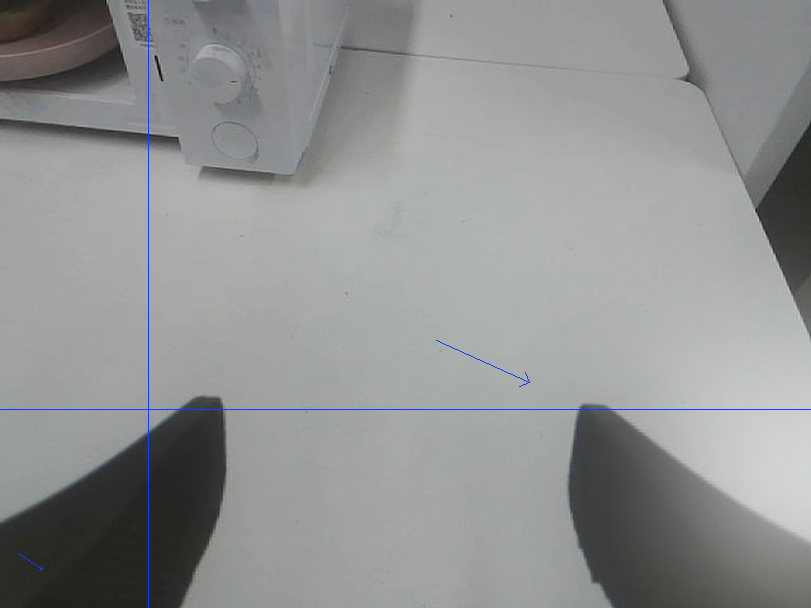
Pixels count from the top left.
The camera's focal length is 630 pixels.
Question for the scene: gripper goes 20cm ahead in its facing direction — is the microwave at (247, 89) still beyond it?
yes

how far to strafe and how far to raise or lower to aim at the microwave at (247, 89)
left 10.8cm / up 3.7cm

